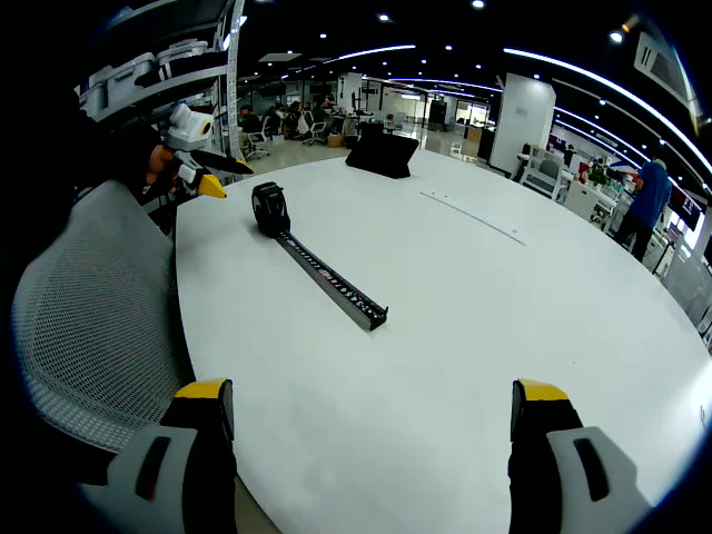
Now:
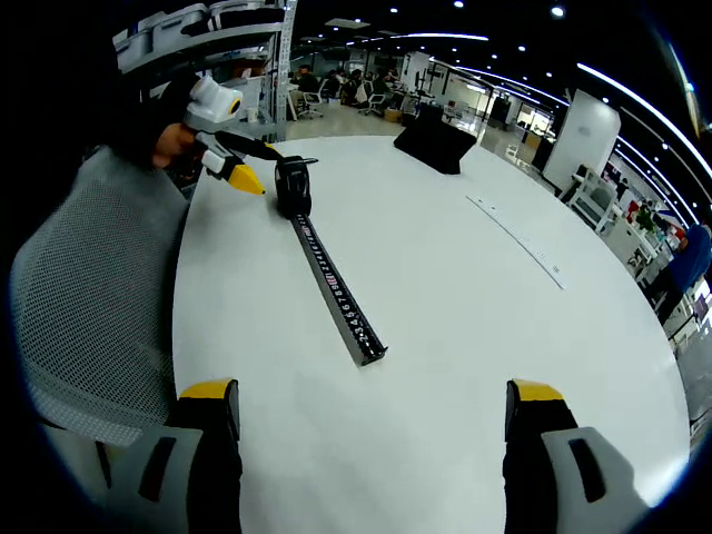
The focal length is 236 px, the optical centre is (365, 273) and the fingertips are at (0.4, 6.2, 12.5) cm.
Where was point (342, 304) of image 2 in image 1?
[339, 288]
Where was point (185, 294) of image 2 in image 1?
[191, 311]
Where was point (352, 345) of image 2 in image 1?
[356, 315]
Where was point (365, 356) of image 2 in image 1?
[370, 319]
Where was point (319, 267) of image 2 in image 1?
[312, 267]
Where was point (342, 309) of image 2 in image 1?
[341, 292]
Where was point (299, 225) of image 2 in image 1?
[284, 240]
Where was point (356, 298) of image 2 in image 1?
[349, 284]
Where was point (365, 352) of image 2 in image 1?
[369, 316]
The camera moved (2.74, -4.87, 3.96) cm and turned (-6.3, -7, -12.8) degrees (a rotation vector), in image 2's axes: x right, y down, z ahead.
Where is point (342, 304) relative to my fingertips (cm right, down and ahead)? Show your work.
Match in image 1: (339, 288)
Lens distortion: small
Without the rotation = (339, 288) rotated by (6.3, 7, 12.8) degrees = (368, 259)
Parallax in y = 259 - 304 = -45 px
Pixels from centre = 259 - 273 = -14 px
Depth = (focal length · move down - pixels from centre · move ahead) / parallax = (236 · (-4.87) - (-14) · 3.96) / (-45) = (-1149.32 - (-55.44)) / (-45) = -1093.88 / (-45) = 24.3 cm
Right of the camera = (x - centre x) · depth / focal length = (342 - 365) · 24.3 / 236 = -2.4 cm
Down from the camera = (y - centre y) · depth / focal length = (304 - 273) · 24.3 / 236 = 3.2 cm
Offset = (right, down, depth) - fingertips = (-2.4, 3.2, 24.3) - (0.4, 6.2, 12.5) = (-2.8, -3.0, 11.8) cm
Between the fingers? no
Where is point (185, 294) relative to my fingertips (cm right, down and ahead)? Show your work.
Match in image 1: (191, 311)
Lens distortion: too large to triangulate
Depth by eye ≈ 23.2 cm
Right of the camera ≈ -22.5 cm
Down from the camera ≈ 2.6 cm
Offset = (right, down, depth) - fingertips = (-22.5, 2.6, 23.2) - (0.4, 6.2, 12.5) = (-22.9, -3.6, 10.7) cm
Between the fingers? no
